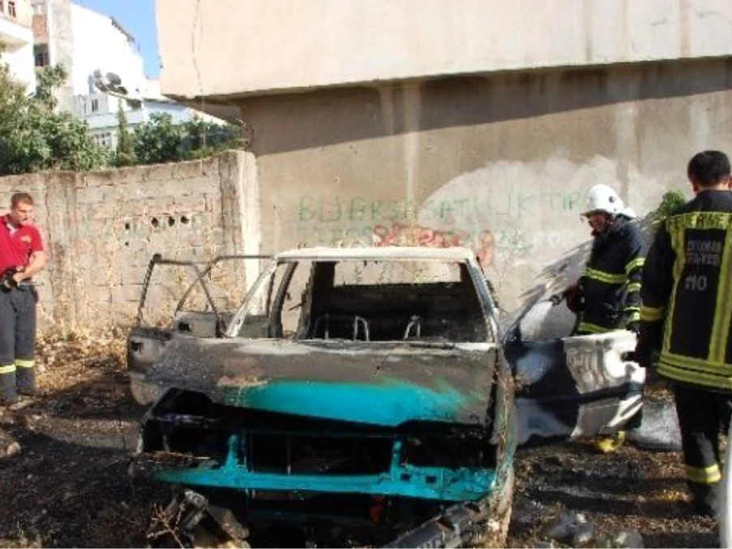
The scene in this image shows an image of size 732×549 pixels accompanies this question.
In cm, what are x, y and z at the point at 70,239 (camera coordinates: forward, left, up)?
(969, 353, 42)

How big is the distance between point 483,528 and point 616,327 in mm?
2565

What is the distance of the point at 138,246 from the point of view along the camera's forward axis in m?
9.49

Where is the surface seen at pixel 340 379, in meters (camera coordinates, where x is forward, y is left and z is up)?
(3.28, 0.10, -0.42)

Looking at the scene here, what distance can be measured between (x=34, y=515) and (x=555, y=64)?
21.1 ft

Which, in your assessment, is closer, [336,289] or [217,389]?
[217,389]

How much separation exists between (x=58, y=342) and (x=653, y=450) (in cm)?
639

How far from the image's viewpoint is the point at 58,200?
9694 mm

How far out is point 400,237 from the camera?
29.3 ft

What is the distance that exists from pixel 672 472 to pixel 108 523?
3055mm

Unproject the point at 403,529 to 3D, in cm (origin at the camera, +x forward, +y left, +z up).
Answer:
(306, -14, -95)

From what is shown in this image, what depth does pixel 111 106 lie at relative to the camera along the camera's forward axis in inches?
1401

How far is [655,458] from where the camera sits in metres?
4.94

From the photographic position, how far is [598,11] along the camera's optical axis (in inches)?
322

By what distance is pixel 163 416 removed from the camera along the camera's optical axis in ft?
10.9

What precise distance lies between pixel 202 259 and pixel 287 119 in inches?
71.9

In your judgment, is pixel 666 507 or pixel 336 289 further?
pixel 336 289

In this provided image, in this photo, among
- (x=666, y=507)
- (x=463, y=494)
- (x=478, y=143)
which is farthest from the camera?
(x=478, y=143)

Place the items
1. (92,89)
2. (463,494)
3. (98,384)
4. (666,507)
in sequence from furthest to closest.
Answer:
(92,89), (98,384), (666,507), (463,494)

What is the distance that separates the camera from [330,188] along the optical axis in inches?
358

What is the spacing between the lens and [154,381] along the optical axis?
3382 mm

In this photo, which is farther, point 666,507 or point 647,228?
point 647,228

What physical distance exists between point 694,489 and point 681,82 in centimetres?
548
